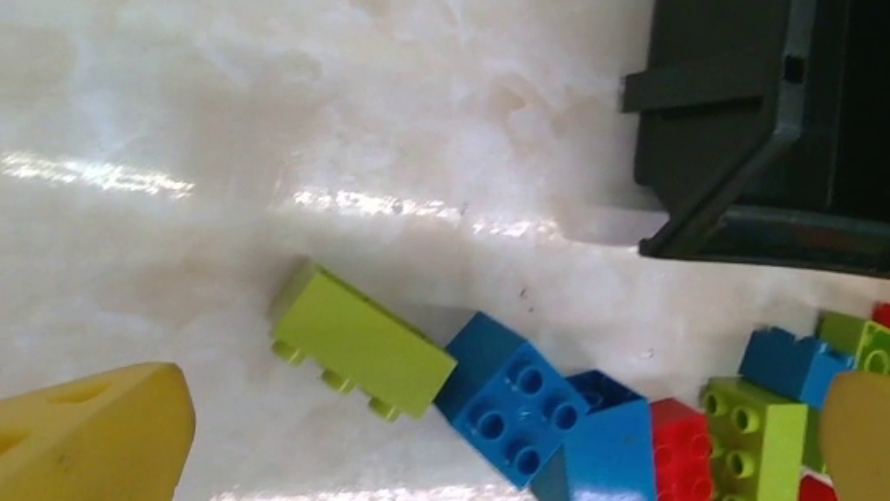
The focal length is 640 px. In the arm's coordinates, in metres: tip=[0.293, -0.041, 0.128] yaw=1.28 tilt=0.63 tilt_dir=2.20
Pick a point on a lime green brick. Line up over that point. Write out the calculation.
Lime green brick: at (367, 348)
Where the gripper would land: (379, 305)
Error right in the image: about -0.004 m
Error up in the image: about -0.012 m
Image right, in the arm's axes = (cos(yaw), sin(yaw)) = (cos(1.28), sin(1.28)) = (0.287, 0.958)
Image up, in the arm's axes = (-sin(yaw), cos(yaw)) = (-0.958, 0.287)
Move = error right * image right + error up * image up = -0.004 * (0.287, 0.958) + (-0.012) * (-0.958, 0.287) = (0.010, -0.007) m
New position = tip + move = (0.293, -0.041) + (0.010, -0.007) = (0.303, -0.048) m
Length of the move = sqrt(0.010^2 + (-0.007)^2) = 0.012 m
Lined up before moving (within 0.02 m)? 0.012 < 0.02, so yes
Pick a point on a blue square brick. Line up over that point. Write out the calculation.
Blue square brick: at (596, 487)
Where the gripper would land: (379, 305)
Error right in the image: about 0.068 m
Error up in the image: about -0.061 m
Image right, in the arm's axes = (cos(yaw), sin(yaw)) = (cos(1.28), sin(1.28)) = (0.287, 0.958)
Image up, in the arm's axes = (-sin(yaw), cos(yaw)) = (-0.958, 0.287)
Move = error right * image right + error up * image up = 0.068 * (0.287, 0.958) + (-0.061) * (-0.958, 0.287) = (0.078, 0.048) m
New position = tip + move = (0.293, -0.041) + (0.078, 0.048) = (0.371, 0.007) m
Length of the move = sqrt(0.078^2 + 0.048^2) = 0.092 m
Lined up before moving (within 0.02 m)? 0.092 >= 0.02, so no
